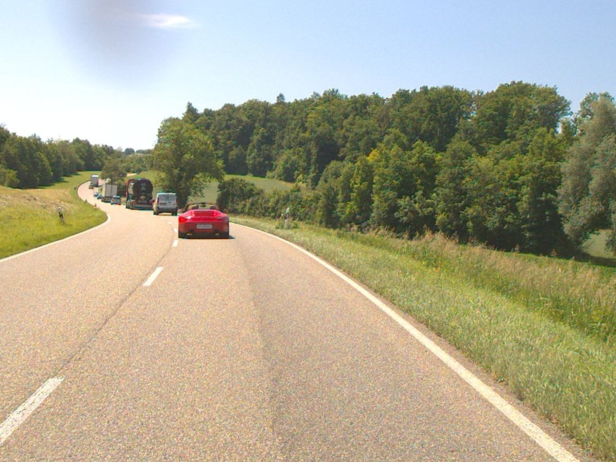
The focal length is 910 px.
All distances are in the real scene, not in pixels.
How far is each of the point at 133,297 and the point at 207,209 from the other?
1837cm

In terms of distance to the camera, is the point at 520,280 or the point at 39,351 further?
the point at 520,280

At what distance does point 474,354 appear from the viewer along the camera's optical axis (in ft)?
28.7

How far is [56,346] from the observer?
9.18 m

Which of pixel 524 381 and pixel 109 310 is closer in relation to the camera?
pixel 524 381

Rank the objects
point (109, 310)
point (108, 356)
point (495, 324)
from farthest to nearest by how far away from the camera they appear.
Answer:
point (109, 310), point (495, 324), point (108, 356)

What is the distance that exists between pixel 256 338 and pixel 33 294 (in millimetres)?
5568

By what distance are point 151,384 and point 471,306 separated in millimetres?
5412

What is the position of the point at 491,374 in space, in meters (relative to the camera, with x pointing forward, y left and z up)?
(8.02, -1.59, -1.19)

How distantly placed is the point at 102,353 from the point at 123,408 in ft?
7.14

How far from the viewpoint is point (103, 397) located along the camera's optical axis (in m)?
6.83

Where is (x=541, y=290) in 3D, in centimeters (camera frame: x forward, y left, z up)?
(1727, -439, -106)

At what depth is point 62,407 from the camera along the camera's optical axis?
654 cm

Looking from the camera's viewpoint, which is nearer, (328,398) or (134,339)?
(328,398)

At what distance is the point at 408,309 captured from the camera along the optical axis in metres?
12.3

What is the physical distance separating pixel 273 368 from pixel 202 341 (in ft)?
5.61

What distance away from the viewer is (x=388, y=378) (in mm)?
7710

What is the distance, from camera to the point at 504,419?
645 cm

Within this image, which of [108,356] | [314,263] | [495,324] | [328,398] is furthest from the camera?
[314,263]

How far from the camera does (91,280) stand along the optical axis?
1614cm

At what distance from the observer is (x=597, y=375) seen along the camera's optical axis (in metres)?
7.11

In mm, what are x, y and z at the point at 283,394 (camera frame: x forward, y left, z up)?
(6997, 191, -1192)

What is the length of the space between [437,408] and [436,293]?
706 centimetres
